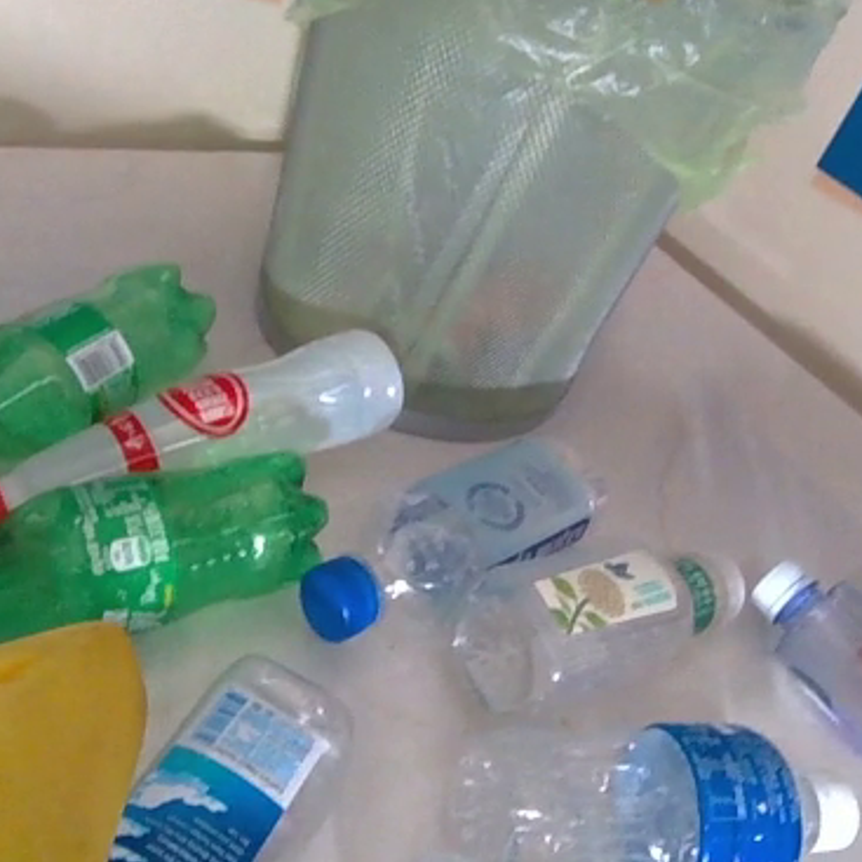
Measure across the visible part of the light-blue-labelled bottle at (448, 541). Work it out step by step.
Physical size ≈ 5.2 cm
Opposite edges: (418, 485), (473, 586)
Size in the image = √((473 − 418)² + (586 − 485)²) = 115 px
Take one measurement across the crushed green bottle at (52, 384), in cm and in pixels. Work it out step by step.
Physical size ≈ 5.6 cm
Opposite edges: (20, 318), (76, 431)
Size in the image = √((76 − 20)² + (431 − 318)²) = 126 px
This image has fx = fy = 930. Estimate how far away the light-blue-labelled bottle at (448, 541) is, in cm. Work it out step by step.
Distance from the camera = focal length × physical size / size in the image = 930 × 5.2 / 115 = 42.1 cm
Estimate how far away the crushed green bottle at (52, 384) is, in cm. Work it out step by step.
Distance from the camera = focal length × physical size / size in the image = 930 × 5.6 / 126 = 41.3 cm
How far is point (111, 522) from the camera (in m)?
0.33
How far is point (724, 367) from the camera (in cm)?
73.6
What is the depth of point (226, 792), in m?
0.27
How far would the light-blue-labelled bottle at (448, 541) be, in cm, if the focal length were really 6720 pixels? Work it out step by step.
Distance from the camera = focal length × physical size / size in the image = 6720 × 5.2 / 115 = 303.9 cm
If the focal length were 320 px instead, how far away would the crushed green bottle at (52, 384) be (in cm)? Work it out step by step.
Distance from the camera = focal length × physical size / size in the image = 320 × 5.6 / 126 = 14.2 cm
